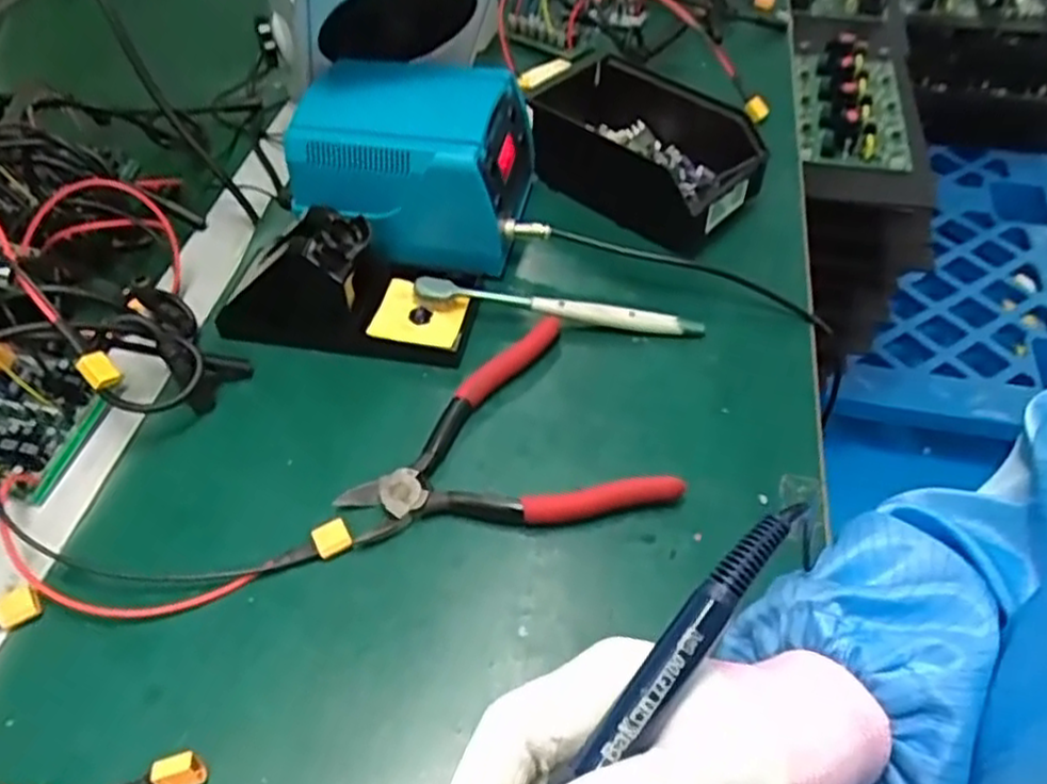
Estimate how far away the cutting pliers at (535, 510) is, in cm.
45.6
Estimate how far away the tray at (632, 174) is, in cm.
58.0
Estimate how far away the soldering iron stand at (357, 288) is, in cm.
50.0
